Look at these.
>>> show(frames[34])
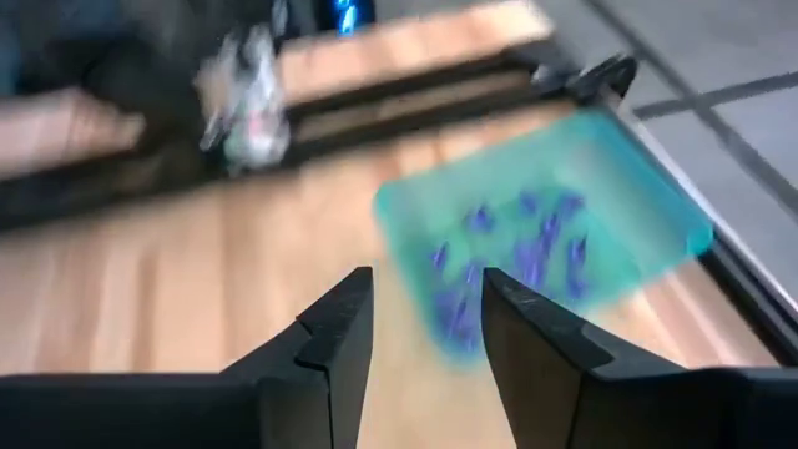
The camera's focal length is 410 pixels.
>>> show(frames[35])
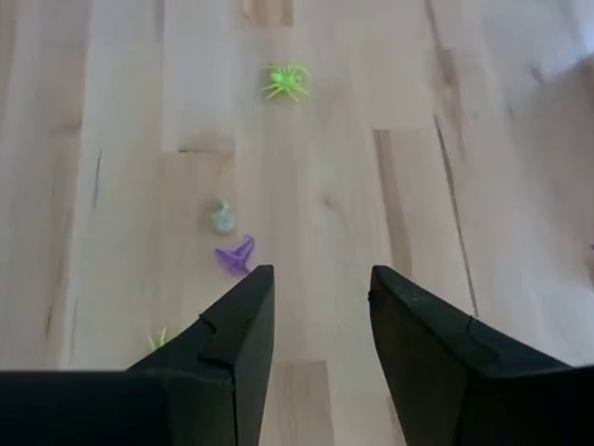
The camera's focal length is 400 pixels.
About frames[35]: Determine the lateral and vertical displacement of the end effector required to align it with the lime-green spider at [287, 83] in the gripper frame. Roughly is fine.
left: 15 mm / up: 48 mm

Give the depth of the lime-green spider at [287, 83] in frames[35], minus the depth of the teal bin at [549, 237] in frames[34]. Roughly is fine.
-61 mm

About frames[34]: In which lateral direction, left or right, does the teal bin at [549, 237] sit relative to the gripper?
right

